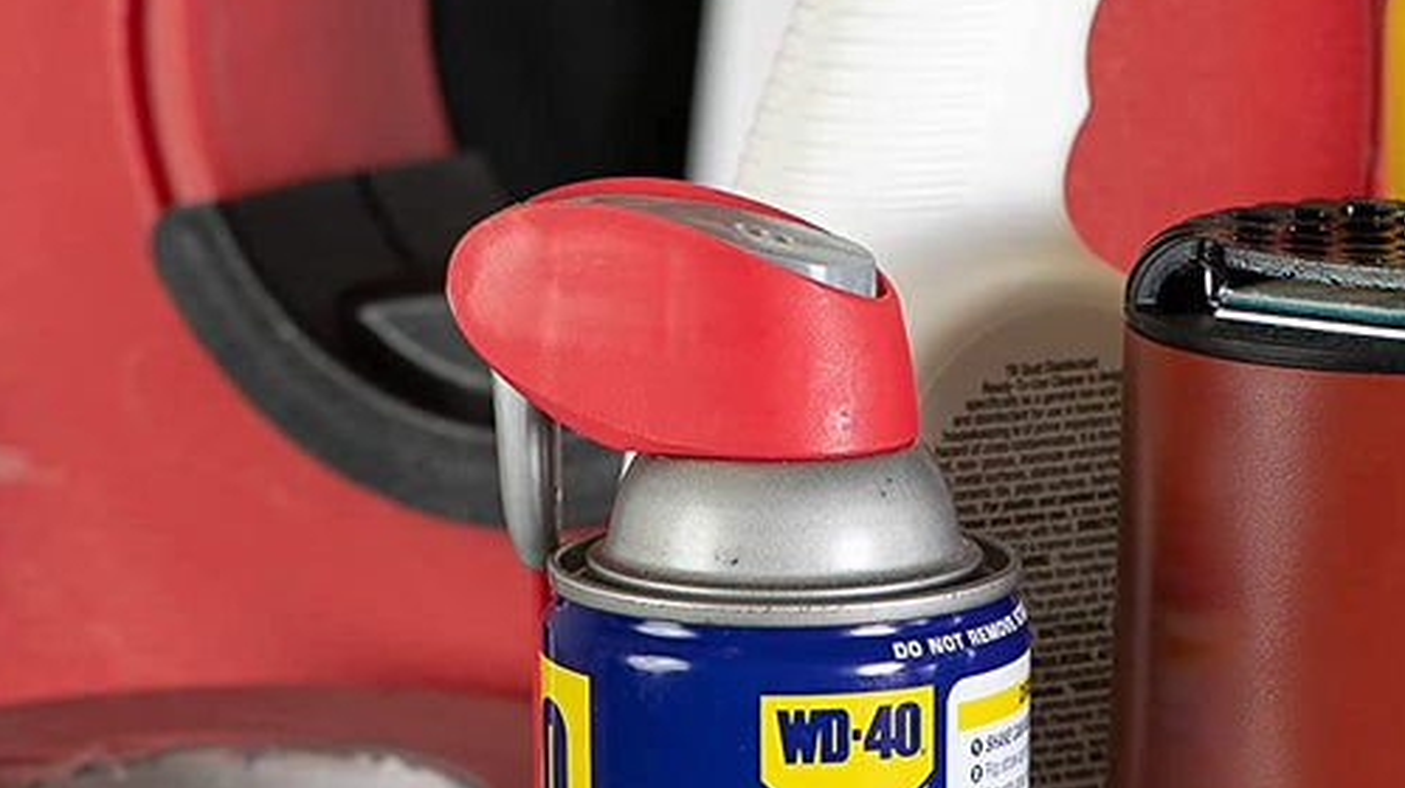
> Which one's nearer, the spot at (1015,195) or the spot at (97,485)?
spot at (1015,195)
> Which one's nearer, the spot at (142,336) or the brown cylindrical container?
brown cylindrical container
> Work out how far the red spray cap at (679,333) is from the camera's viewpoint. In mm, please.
768
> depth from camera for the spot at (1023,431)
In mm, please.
868
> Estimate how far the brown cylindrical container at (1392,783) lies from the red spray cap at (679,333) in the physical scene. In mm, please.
119
